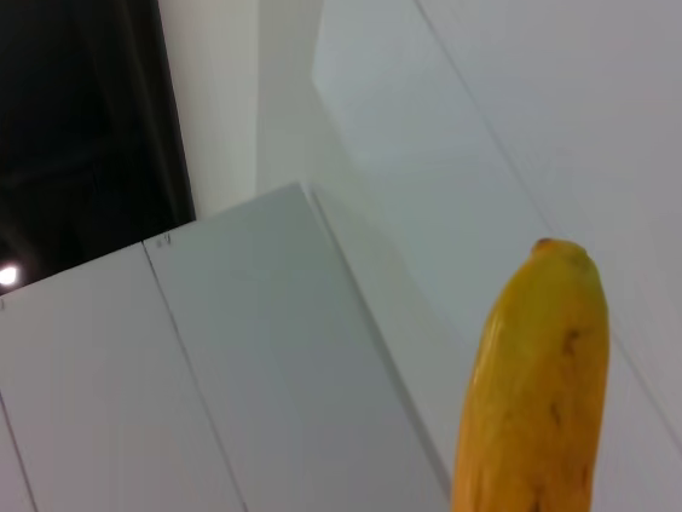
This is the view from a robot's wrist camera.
Is it more than 4 feet from the camera to point (625, 165)? no
what is distance of point (368, 500) to the camera
In feet, please. 4.4 feet
Which is the more distant of point (394, 293) and point (35, 168)? point (35, 168)
How distant is point (65, 178) from point (35, 168) (feet)? 0.5 feet
If I drew a straight line from point (394, 293) to point (47, 269), how long would it be (feet)? 10.4 feet
What is the distance between the camera and point (65, 178) (feet)? 12.5 feet
What's the depth of point (47, 269) in this frame (feet)? 12.9 feet
How far is point (625, 165) away from point (368, 500) (feet)? 3.1 feet
